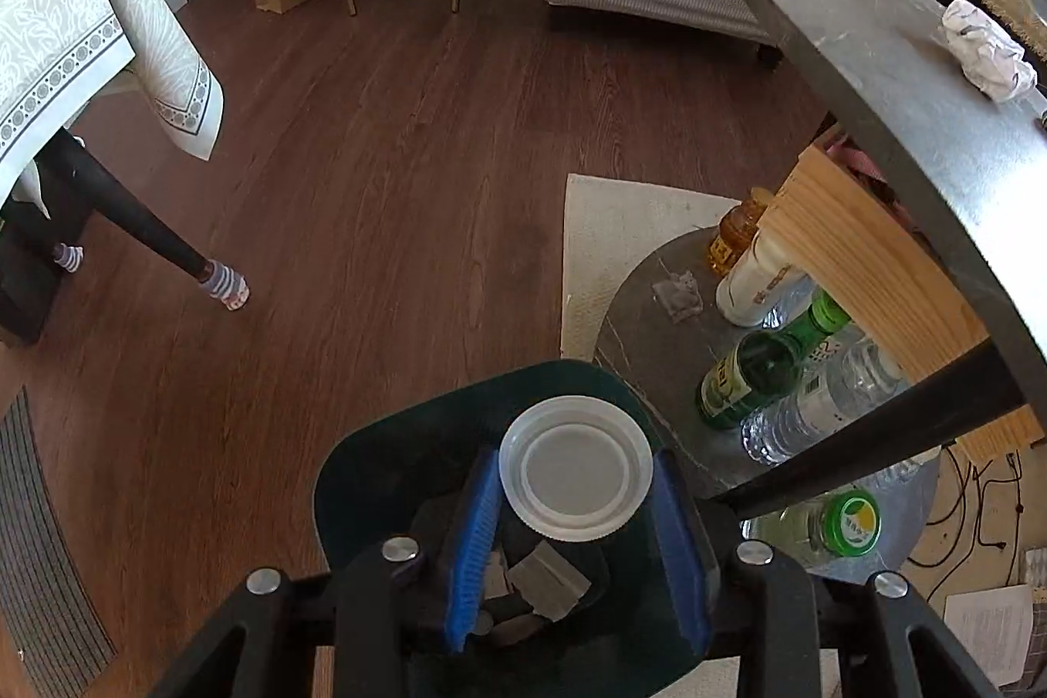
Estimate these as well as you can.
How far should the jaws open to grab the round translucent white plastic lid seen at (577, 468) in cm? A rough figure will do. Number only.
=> 4
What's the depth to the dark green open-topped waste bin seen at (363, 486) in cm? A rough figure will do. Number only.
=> 30
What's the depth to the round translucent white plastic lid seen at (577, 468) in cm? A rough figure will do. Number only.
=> 13
